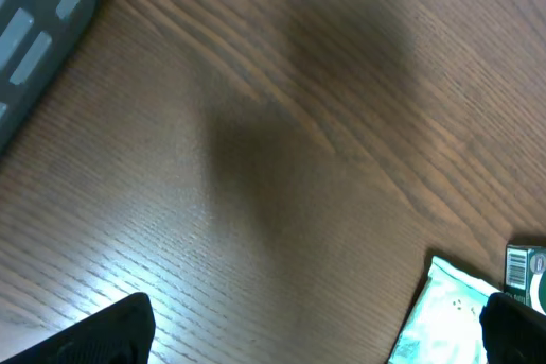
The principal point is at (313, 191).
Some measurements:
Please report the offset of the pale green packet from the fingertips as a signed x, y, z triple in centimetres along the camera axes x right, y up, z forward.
8.9, -8.0, 14.4
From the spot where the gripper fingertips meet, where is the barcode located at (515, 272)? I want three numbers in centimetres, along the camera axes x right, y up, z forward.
16.6, -3.2, 18.4
